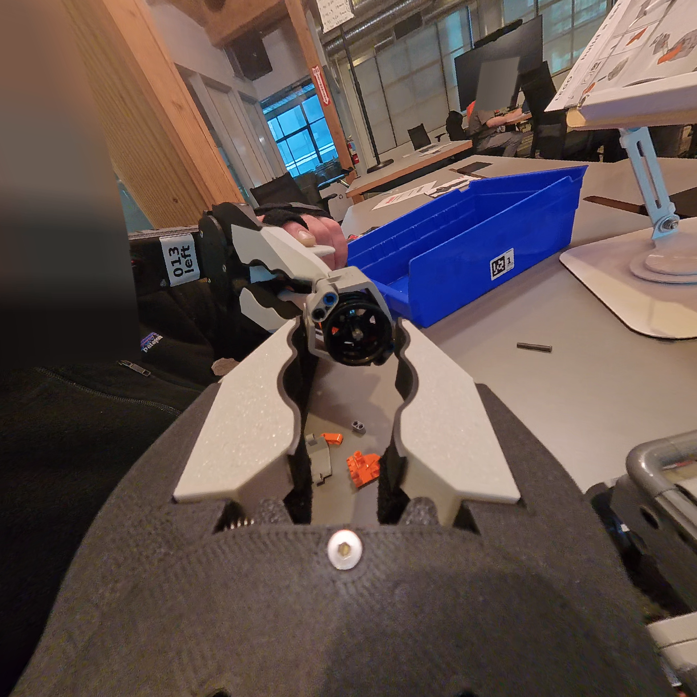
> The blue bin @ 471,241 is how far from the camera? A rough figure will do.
36 cm.
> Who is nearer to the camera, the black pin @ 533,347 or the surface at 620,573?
The surface at 620,573.
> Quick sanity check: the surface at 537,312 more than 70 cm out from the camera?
No.
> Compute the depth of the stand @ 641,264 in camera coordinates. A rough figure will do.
33 cm.
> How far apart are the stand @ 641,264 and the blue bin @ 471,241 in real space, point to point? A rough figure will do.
19 cm.
